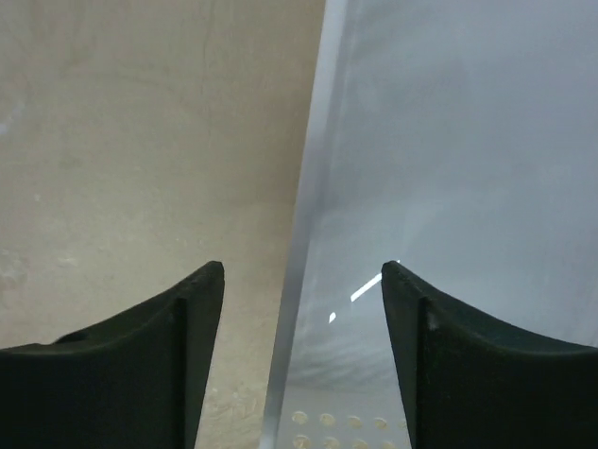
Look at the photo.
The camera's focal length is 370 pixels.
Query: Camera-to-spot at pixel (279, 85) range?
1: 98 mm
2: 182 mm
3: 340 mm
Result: 2
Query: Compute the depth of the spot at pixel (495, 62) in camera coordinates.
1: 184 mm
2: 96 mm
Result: 1
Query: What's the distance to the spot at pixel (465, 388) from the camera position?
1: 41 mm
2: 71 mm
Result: 2
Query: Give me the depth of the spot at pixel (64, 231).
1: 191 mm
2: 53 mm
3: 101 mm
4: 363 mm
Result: 1
